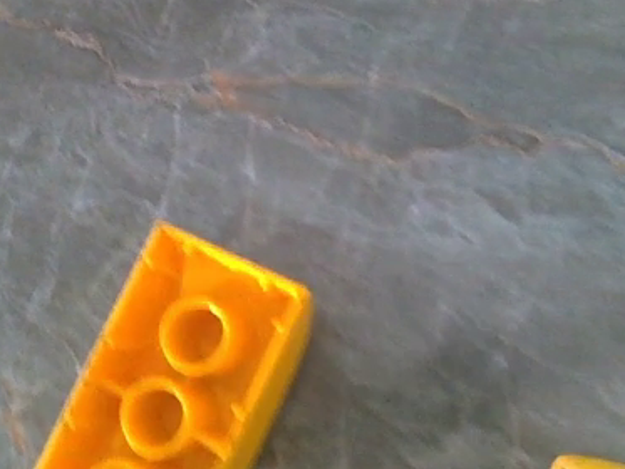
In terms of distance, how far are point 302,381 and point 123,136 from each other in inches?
2.80

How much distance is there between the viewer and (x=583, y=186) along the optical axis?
132mm

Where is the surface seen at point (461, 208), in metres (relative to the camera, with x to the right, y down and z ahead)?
(0.030, -0.005, 0.135)

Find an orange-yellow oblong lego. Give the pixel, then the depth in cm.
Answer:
(163, 424), 11.8 cm

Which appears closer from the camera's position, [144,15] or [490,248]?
[490,248]

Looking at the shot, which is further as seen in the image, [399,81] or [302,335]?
[399,81]

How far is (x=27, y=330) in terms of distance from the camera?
14.5 cm

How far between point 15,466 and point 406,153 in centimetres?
10.9

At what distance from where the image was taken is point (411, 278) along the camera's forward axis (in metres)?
0.133

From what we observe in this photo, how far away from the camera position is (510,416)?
124 millimetres

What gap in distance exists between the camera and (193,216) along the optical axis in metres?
0.145

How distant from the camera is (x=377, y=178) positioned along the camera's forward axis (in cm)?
13.9

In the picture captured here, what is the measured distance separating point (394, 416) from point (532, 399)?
25 millimetres

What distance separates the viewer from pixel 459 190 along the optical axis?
13.6cm

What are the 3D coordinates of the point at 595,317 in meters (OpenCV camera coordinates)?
(0.052, 0.015, 0.126)

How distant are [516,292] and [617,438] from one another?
31 mm

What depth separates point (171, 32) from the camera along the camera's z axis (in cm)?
15.7

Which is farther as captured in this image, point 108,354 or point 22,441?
point 22,441
